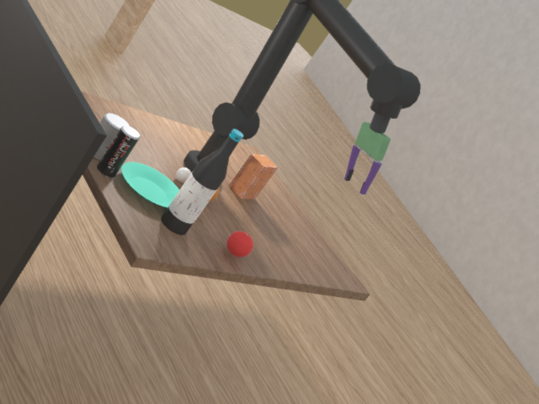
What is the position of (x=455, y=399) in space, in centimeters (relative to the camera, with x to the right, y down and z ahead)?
(87.7, 93.2, 376.2)

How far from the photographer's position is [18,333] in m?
2.357

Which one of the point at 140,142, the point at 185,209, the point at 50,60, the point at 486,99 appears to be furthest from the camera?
the point at 486,99

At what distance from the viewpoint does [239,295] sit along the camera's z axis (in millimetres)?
3326

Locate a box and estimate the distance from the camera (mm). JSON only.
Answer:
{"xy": [253, 176], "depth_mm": 2396}

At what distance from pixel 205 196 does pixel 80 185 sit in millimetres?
1453

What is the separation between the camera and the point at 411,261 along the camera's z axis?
195.54 inches

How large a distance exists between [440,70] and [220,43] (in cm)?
176.4

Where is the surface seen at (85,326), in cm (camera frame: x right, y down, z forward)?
(-59.3, 40.0, 256.8)

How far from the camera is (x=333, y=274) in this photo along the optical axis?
2377mm

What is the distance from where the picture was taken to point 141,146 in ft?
7.533

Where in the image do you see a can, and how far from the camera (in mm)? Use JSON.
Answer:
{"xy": [118, 151], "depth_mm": 1984}

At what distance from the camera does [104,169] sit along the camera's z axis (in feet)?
6.580

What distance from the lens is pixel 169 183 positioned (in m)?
2.166

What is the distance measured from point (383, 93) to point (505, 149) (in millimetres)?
3581

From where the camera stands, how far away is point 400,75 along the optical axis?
6.292 feet

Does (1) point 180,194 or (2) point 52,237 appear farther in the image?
(2) point 52,237

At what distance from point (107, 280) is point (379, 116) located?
1300 mm

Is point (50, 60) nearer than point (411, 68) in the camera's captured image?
Yes
